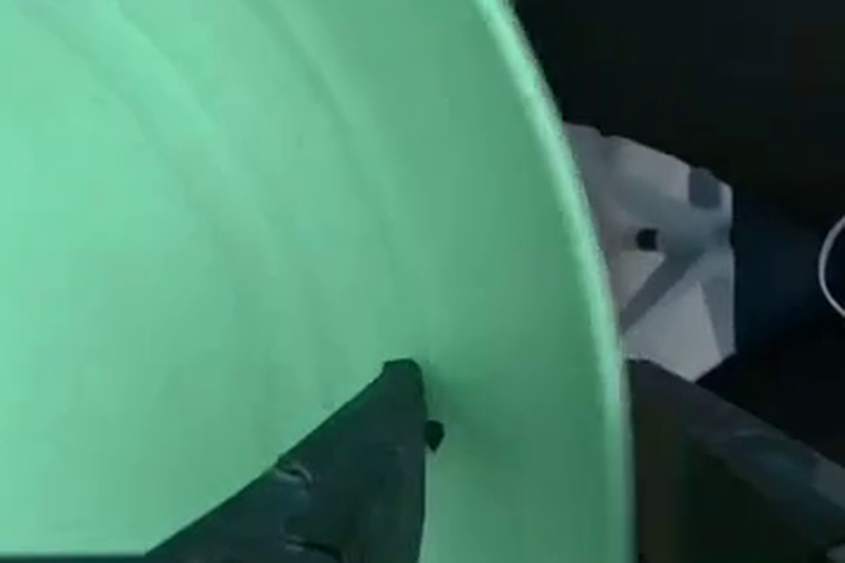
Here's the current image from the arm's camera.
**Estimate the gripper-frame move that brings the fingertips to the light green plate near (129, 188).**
6.5 centimeters to the left; 2.4 centimeters up; 3.0 centimeters forward

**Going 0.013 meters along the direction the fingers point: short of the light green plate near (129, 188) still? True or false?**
true

